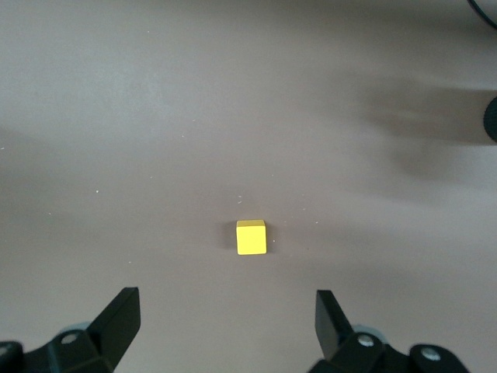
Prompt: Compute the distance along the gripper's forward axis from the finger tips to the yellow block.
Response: 0.350 metres

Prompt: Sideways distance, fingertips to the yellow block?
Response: 0.015 metres right

